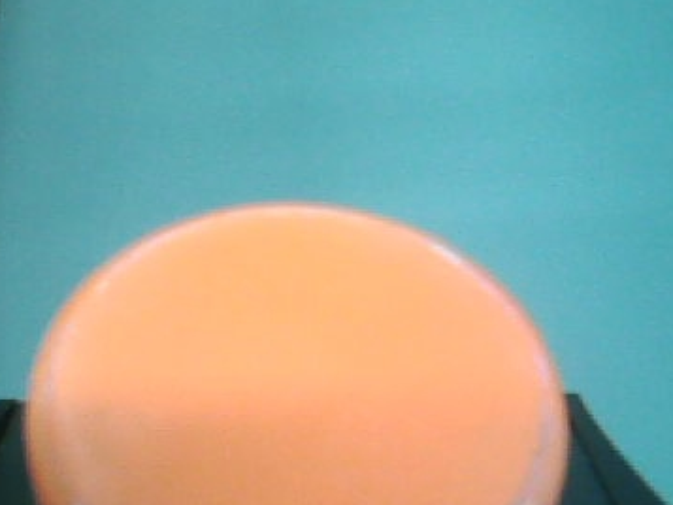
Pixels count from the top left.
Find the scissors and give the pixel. No scissors visible
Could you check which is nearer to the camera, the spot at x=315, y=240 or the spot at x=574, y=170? spot at x=315, y=240
